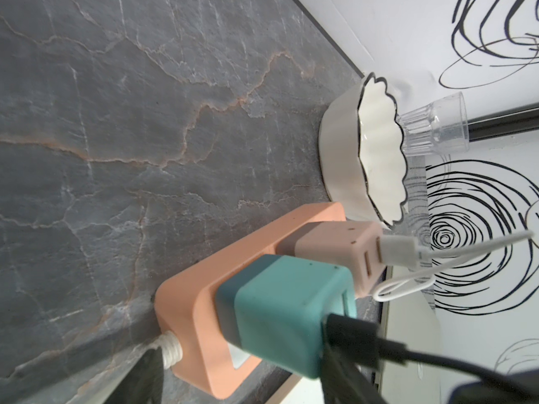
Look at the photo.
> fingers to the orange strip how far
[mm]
About 32 millimetres.
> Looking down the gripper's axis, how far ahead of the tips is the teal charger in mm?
About 7 millimetres.
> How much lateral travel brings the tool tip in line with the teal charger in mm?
Right 14 millimetres.
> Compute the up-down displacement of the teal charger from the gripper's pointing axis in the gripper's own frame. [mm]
Up 11 millimetres.
